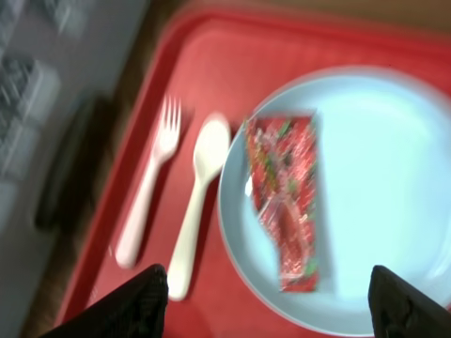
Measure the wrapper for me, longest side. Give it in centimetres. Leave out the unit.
14.2

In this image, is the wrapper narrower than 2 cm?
Nope.

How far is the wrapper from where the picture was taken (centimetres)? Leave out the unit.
24.2

